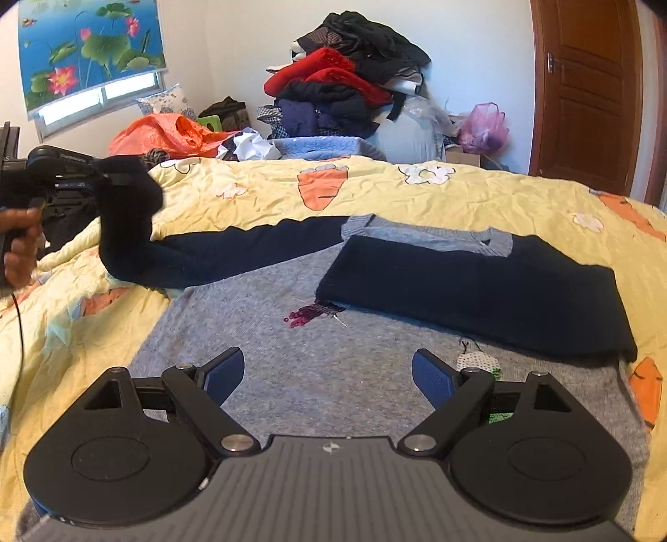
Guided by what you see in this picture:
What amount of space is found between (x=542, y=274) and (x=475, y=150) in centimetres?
164.7

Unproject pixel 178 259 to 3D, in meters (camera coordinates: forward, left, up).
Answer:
(0.362, 0.193, 0.025)

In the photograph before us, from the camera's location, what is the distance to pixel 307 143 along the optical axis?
31.20 inches

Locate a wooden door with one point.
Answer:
(588, 92)

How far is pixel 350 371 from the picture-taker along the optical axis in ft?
0.72

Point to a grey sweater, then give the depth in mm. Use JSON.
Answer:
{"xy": [317, 355], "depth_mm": 234}

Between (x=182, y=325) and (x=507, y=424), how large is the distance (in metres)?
0.28

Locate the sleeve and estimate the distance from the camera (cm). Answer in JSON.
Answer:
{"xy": [234, 250], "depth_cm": 37.3}

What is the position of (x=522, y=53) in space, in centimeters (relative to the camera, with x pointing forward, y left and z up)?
(131.8, -124.3, 146.6)

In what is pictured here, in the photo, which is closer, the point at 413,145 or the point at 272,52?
the point at 413,145

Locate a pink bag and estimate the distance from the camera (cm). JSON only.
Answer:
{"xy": [484, 129], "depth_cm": 151.0}

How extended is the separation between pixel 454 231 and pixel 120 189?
39.6cm

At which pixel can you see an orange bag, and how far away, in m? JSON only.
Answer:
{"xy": [167, 134], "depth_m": 0.782}

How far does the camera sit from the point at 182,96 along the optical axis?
1837 mm

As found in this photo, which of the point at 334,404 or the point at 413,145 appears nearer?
the point at 334,404

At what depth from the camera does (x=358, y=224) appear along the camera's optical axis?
1.289ft

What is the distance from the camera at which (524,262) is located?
294mm

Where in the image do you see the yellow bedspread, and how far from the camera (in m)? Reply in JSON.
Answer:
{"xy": [417, 192], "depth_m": 0.455}

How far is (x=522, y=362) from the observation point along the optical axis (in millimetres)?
200

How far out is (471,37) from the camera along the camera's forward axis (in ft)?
4.62

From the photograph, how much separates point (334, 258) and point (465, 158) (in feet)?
5.39

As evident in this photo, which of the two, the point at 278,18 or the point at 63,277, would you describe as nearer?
the point at 63,277

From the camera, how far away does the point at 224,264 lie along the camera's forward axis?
1.147ft
